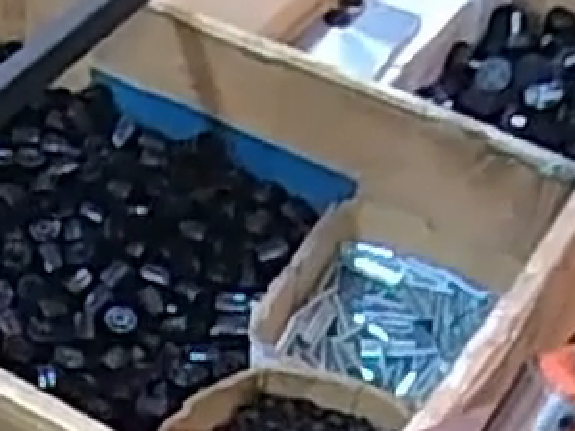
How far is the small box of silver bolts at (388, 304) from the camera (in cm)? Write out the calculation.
Opposite edges: (414, 217), (313, 369)
Real size ≈ 11.9 cm
Size in pixels = √((414 - 313)² + (369 - 217)²) = 182 px
Focal length ≈ 1400 px
Depth = focal length × real size / size in pixels = 1400 × 11.9 / 182 = 91.5 cm
